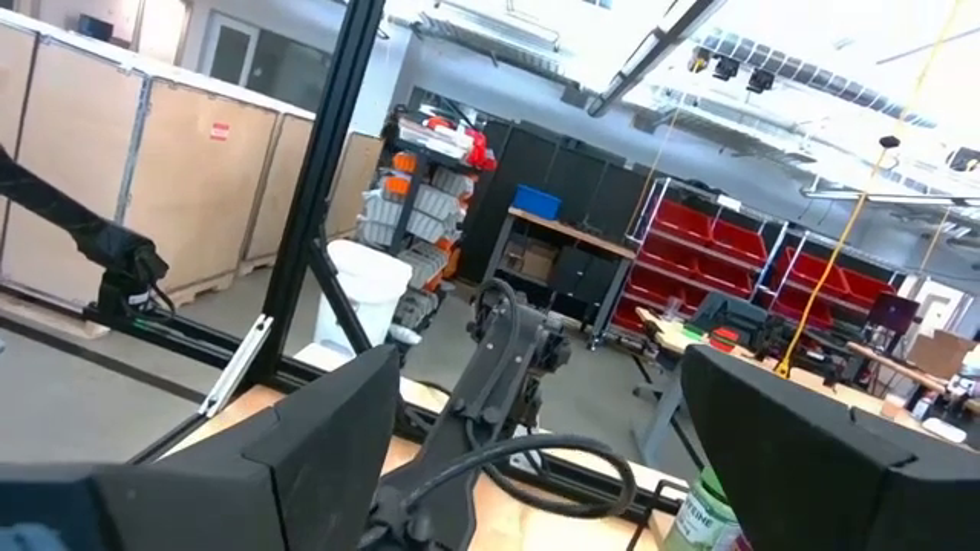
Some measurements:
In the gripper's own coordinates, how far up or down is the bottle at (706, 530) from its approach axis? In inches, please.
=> down: 11.6
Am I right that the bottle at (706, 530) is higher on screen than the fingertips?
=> no
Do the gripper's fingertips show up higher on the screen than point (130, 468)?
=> yes
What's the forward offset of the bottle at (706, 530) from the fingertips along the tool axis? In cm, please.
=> 22.3
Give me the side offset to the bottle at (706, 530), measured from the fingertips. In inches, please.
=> right: 6.8
